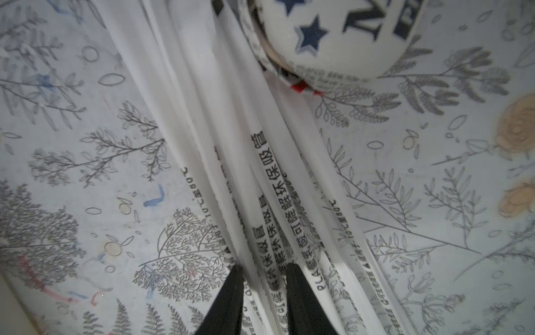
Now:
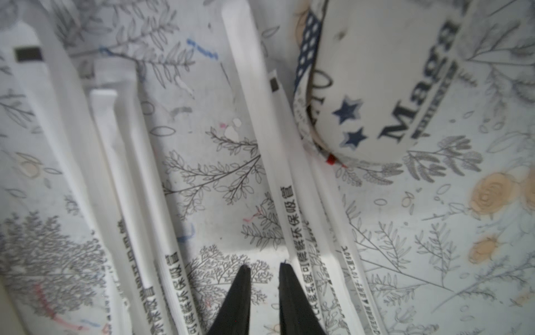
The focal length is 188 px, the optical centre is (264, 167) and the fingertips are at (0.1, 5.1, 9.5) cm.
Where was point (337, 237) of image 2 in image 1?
[323, 190]
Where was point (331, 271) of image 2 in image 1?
[321, 232]
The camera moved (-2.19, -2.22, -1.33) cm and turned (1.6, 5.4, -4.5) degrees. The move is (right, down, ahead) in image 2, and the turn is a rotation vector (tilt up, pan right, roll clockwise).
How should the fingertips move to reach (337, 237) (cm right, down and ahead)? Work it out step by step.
In image 1: (323, 190)
Lens distortion: small, but non-square pixels can throw off triangulation
Depth by eye ≈ 10.7 cm
Right of the camera ≈ 4.1 cm
Down from the camera ≈ 3.7 cm
Offset = (right, down, depth) - fingertips = (4.1, 3.7, 10.7) - (0.1, 5.1, 9.5) = (4.0, -1.4, 1.2) cm
If I closed now, would that point be between the fingertips? no
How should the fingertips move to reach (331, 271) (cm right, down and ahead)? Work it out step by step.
In image 1: (321, 232)
Lens distortion: small
Without the rotation = (321, 232) rotated by (-1.6, -5.4, 4.5) degrees = (297, 240)
Shift in x = 297 - 331 = -34 px
Pixels from centre = 297 - 264 = 33 px
Depth = (focal length × move right - pixels from centre × move ahead) / shift = (188 × (-2.19) - 33 × (-1.33)) / (-34) = (-411.72 - (-43.89)) / (-34) = -367.83 / (-34) = 10.8 cm
Right of the camera ≈ 3.9 cm
Down from the camera ≈ 5.6 cm
Offset = (right, down, depth) - fingertips = (3.9, 5.6, 10.8) - (0.1, 5.1, 9.5) = (3.8, 0.5, 1.3) cm
If I closed now, would that point be between the fingertips? maybe
